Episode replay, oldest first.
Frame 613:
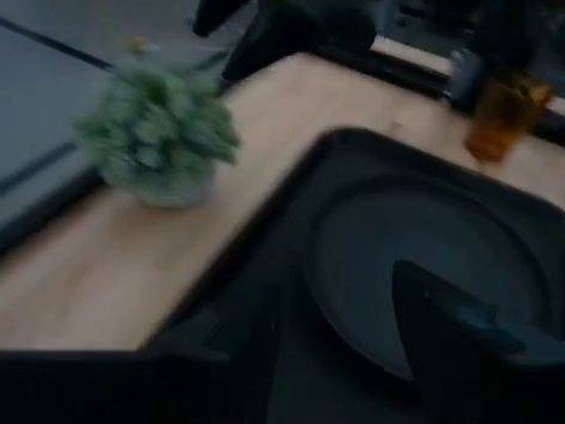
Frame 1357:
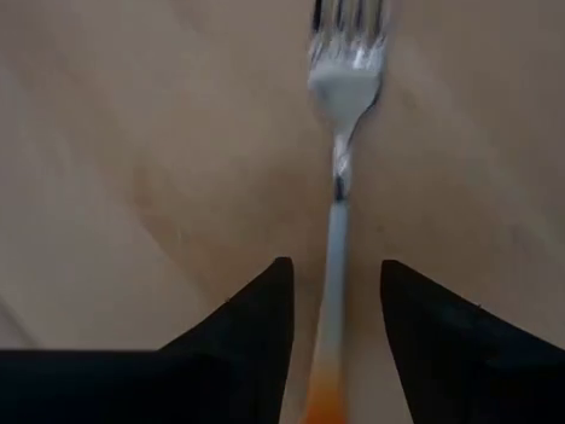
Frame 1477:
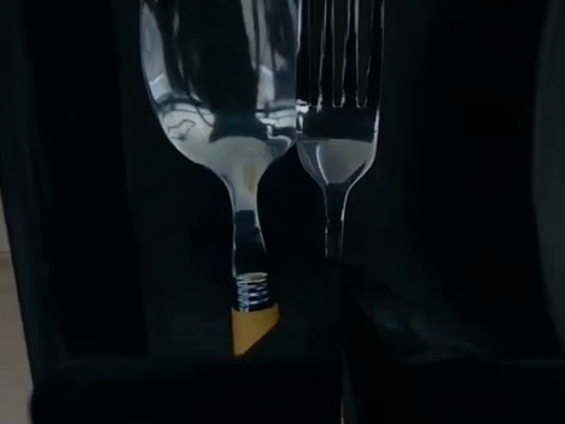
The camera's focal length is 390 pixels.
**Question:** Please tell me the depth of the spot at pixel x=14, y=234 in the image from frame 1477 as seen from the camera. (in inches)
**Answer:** 3.9

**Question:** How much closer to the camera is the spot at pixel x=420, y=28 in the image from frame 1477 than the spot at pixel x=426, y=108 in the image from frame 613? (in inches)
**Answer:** 21.5

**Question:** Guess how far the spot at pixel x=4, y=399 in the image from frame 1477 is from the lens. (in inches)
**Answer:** 4.9

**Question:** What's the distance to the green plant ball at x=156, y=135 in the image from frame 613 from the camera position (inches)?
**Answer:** 14.6

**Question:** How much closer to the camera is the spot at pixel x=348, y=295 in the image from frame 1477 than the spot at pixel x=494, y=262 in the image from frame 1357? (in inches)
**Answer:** 1.5

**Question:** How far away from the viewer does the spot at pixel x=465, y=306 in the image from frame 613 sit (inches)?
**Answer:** 3.0

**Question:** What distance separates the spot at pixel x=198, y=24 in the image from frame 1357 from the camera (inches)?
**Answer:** 4.8

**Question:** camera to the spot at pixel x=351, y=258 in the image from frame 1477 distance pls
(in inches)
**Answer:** 4.8

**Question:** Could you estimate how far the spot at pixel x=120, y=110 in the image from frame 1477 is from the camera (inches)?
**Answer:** 4.2

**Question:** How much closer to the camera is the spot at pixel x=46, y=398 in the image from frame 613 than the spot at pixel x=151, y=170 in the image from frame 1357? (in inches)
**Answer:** 3.4

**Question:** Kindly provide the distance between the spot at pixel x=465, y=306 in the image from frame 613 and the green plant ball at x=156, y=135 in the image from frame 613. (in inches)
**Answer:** 13.5

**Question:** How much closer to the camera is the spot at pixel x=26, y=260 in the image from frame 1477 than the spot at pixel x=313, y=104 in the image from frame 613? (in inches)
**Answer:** 20.5

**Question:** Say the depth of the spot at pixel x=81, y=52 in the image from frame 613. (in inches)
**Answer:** 92.7

